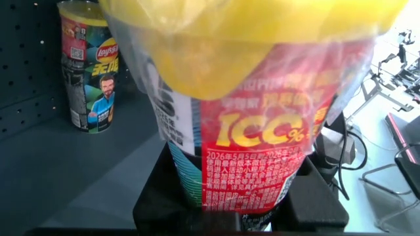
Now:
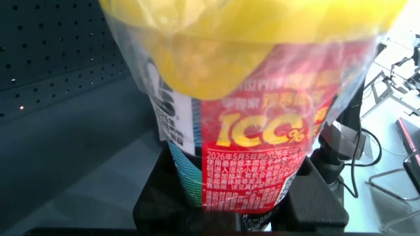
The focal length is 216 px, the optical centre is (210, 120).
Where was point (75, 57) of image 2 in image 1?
[60, 75]
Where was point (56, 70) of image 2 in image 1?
[40, 89]
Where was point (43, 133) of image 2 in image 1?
[29, 155]
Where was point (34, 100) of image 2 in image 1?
[18, 121]
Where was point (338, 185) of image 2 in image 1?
[333, 187]
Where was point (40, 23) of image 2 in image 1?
[21, 44]
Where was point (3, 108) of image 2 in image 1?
out of view
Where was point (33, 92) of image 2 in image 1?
[17, 113]
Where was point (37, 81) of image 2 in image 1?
[20, 102]
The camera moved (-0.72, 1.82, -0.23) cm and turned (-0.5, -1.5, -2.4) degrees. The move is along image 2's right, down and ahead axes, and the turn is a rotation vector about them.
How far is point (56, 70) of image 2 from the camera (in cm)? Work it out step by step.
Match in image 1: (40, 89)
Lens distortion: small
With the camera's turn undone = (40, 89) rotated by (0.5, 1.5, 2.4) degrees = (50, 81)
Shift in y = 81 − 70 = 11 px
Pixels from centre = 81 − 120 = -39 px
Depth = (focal length × move down − pixels from centre × move ahead) / shift = (216 × 1.82 − (-39) × (-0.23)) / 11 = (393.12 − 8.97) / 11 = 384.15 / 11 = 34.9 cm
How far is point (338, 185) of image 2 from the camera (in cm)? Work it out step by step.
Match in image 1: (333, 187)
Lens distortion: small
With the camera's turn undone = (333, 187) rotated by (0.5, 1.5, 2.4) degrees = (337, 191)
Shift in y = 191 − 185 = 6 px, too small to triangulate
Estimated depth ≈ 53.2 cm
